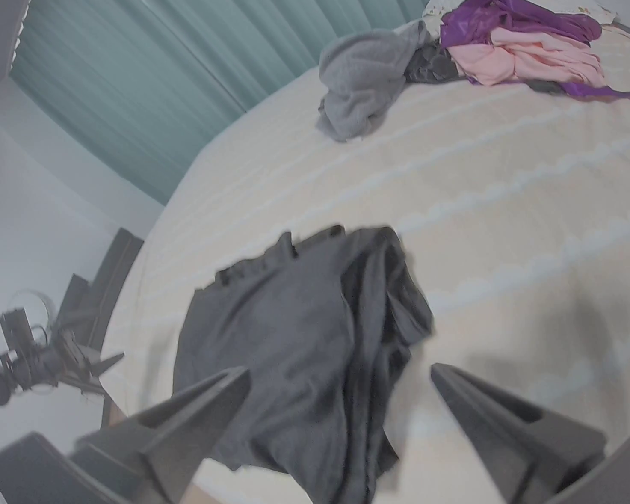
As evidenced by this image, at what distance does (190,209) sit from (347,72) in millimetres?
594

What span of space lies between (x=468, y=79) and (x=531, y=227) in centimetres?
29.1

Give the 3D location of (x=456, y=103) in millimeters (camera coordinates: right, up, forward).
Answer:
(187, 205, 233)

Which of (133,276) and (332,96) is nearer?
(332,96)

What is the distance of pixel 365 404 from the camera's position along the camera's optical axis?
12.4 centimetres

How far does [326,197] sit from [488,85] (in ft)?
0.963

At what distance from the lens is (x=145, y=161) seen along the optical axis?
179.2 centimetres

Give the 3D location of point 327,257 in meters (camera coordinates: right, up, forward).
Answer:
(0.011, -0.005, 0.199)

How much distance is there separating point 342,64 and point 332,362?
0.401m

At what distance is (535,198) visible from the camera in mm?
126

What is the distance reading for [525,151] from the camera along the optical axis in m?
0.147

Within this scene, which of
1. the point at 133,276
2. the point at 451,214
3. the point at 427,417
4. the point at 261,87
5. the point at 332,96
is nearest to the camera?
the point at 427,417

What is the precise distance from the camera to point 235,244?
1.149 feet

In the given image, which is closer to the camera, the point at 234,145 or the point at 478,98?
the point at 478,98

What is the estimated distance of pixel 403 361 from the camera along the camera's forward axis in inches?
4.95

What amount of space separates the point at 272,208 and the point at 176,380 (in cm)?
28.5

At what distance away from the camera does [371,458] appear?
0.103m

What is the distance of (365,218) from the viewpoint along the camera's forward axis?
221 mm

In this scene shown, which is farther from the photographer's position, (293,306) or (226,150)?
(226,150)

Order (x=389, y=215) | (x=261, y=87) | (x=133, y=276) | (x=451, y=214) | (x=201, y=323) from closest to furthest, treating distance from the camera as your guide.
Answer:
(x=451, y=214) → (x=389, y=215) → (x=201, y=323) → (x=133, y=276) → (x=261, y=87)

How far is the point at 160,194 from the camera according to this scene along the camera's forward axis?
2170mm

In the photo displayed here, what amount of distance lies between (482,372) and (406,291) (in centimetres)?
7.5

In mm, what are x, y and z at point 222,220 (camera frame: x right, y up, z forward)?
(-190, 65, 437)
